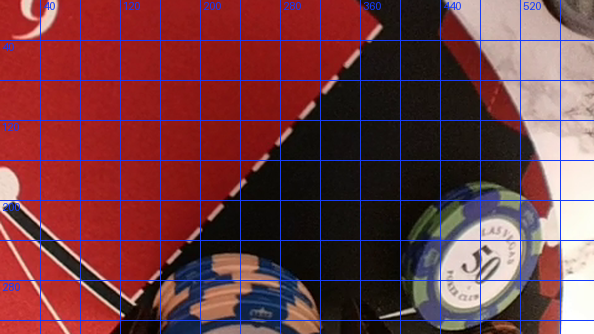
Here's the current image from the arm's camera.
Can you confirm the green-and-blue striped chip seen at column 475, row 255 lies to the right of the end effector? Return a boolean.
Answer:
true
